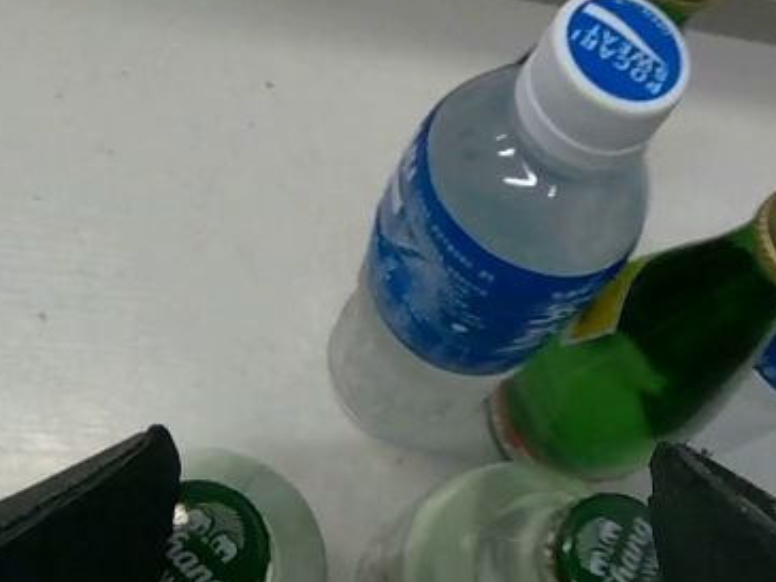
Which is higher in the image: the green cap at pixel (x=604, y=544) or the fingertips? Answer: The fingertips.
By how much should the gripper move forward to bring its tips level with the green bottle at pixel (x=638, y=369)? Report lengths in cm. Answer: 7.6
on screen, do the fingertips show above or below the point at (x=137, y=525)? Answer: Above.
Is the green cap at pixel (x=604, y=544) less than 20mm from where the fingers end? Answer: No.
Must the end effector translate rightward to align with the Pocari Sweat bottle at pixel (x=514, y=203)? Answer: Yes.
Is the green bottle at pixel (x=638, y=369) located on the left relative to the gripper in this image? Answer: No.
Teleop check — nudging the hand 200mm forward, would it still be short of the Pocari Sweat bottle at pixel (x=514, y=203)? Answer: No.
